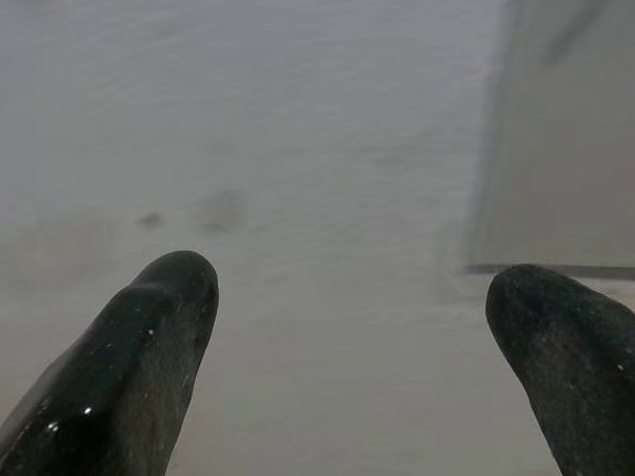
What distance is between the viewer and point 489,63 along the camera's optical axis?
22.4cm

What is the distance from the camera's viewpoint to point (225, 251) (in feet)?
0.858

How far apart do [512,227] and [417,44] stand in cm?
11.6

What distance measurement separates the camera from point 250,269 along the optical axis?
0.266 meters

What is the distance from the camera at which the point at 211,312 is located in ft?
0.326

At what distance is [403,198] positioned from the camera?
0.828ft

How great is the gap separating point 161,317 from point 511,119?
22.1 cm

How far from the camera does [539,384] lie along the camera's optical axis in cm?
8.2

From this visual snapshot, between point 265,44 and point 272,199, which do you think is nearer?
point 265,44

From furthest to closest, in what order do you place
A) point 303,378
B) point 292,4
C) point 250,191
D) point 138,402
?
point 303,378, point 250,191, point 292,4, point 138,402

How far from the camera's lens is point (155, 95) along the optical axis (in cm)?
22.8

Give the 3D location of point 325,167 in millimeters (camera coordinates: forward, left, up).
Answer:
(245, -4, 38)

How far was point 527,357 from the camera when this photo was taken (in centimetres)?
8.7

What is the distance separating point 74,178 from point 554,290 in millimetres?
242

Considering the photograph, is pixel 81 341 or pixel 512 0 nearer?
pixel 81 341

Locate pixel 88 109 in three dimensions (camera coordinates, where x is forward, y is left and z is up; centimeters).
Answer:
(23.0, 11.7, 6.6)

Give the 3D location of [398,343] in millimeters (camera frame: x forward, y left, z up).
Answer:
(288, -53, -68)

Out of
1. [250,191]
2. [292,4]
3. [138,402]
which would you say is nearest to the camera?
[138,402]

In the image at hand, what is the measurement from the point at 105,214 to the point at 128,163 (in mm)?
34

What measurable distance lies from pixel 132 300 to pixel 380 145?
18.9 cm

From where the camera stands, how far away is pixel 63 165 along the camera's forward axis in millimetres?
241

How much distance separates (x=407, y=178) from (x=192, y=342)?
0.185 meters

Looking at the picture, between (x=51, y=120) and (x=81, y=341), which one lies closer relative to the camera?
(x=81, y=341)
